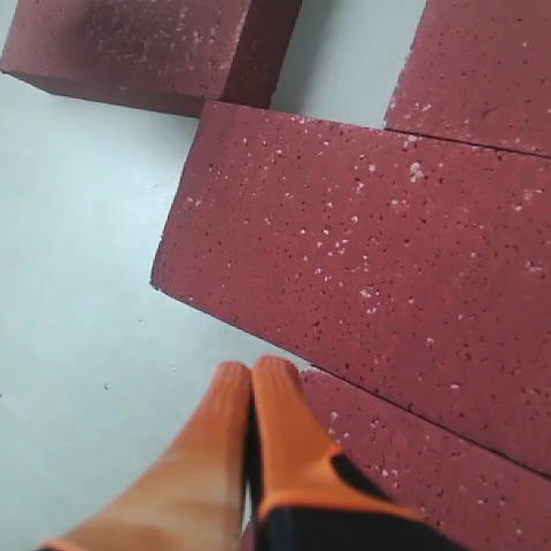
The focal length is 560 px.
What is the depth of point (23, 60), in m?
0.441
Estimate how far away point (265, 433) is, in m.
0.087
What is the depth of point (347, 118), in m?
0.337
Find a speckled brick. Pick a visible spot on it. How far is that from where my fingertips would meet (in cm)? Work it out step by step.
Where the fingertips would meet: pixel (253, 402), depth ≈ 12.0 cm
Speckled brick: pixel (445, 274), depth ≈ 24.5 cm
Ahead = object depth - fingertip depth = 24.5 - 12.0 = 12.5 cm
Right of the fingertips ≈ 8.2 cm
Down from the fingertips ≈ -2.2 cm
Straight-line distance = √(ahead² + right² + down²) = √(12.5² + 8.2² + (-2.2)²) = 15.1 cm
